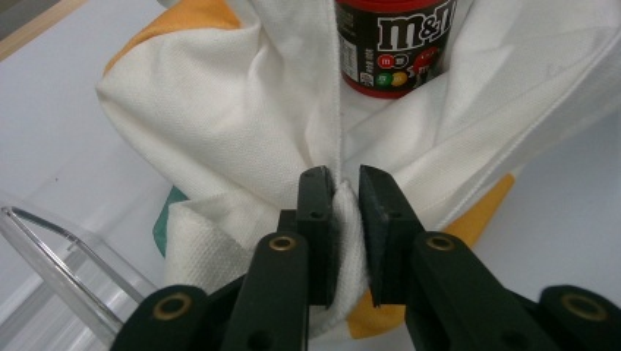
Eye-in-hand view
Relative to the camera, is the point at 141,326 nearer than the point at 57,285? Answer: yes
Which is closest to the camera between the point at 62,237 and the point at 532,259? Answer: the point at 532,259
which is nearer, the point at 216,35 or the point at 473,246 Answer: the point at 216,35
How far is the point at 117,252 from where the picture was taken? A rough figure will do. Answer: 0.17 m
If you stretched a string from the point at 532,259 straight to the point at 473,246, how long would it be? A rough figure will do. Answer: 0.02 m
